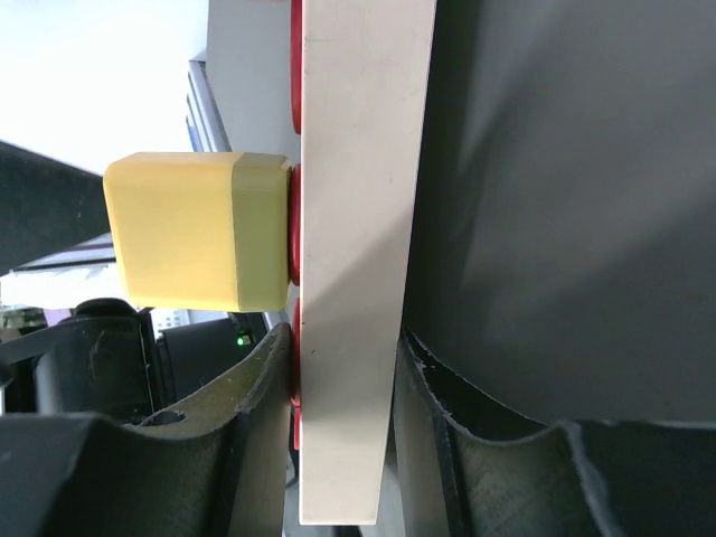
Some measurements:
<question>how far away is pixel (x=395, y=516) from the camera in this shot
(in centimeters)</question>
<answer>18.1 cm</answer>
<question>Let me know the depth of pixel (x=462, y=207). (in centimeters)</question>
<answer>11.9 cm</answer>
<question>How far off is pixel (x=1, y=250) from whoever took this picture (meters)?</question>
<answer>0.119 m</answer>
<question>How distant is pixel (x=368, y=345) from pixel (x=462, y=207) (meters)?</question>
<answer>0.046 m</answer>
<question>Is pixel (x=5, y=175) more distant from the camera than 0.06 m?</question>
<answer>yep</answer>
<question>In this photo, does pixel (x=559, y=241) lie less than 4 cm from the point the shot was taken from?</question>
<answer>nope</answer>
